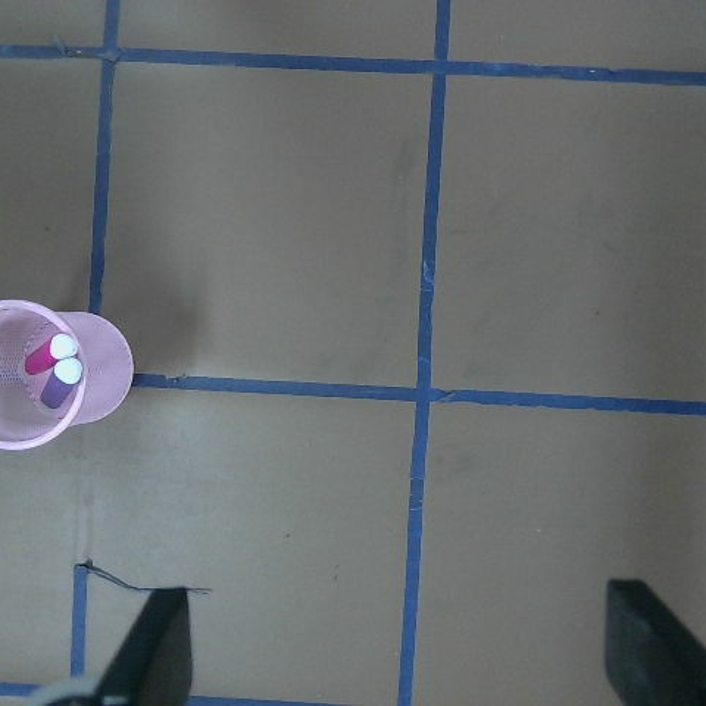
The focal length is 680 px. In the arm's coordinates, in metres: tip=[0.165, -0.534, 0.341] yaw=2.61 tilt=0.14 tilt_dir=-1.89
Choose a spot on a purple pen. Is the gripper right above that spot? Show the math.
Purple pen: at (66, 374)
Spot straight below the gripper: (375, 449)
Offset right in the picture ~ -0.176 m
Offset up in the picture ~ 0.057 m
Picture right, in the arm's axes = (cos(yaw), sin(yaw)) = (cos(2.61), sin(2.61)) = (-0.862, 0.507)
Picture up, in the arm's axes = (-sin(yaw), cos(yaw)) = (-0.507, -0.862)
Move = offset right * picture right + offset up * picture up = -0.176 * (-0.862, 0.507) + 0.057 * (-0.507, -0.862) = (0.123, -0.138) m
New position = tip + move = (0.165, -0.534) + (0.123, -0.138) = (0.288, -0.672) m
Length of the move = sqrt(0.123**2 + (-0.138)**2) = 0.185 m
Lined up (within 0.02 m)? 0.185 >= 0.02, so no
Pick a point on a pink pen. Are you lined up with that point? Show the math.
Pink pen: at (61, 346)
Spot straight below the gripper: (375, 449)
Offset right in the picture ~ -0.181 m
Offset up in the picture ~ 0.073 m
Picture right, in the arm's axes = (cos(yaw), sin(yaw)) = (cos(2.61), sin(2.61)) = (-0.862, 0.507)
Picture up, in the arm's axes = (-sin(yaw), cos(yaw)) = (-0.507, -0.862)
Move = offset right * picture right + offset up * picture up = -0.181 * (-0.862, 0.507) + 0.073 * (-0.507, -0.862) = (0.119, -0.155) m
New position = tip + move = (0.165, -0.534) + (0.119, -0.155) = (0.284, -0.689) m
Length of the move = sqrt(0.119**2 + (-0.155)**2) = 0.195 m
Lined up (within 0.02 m)? 0.195 >= 0.02, so no
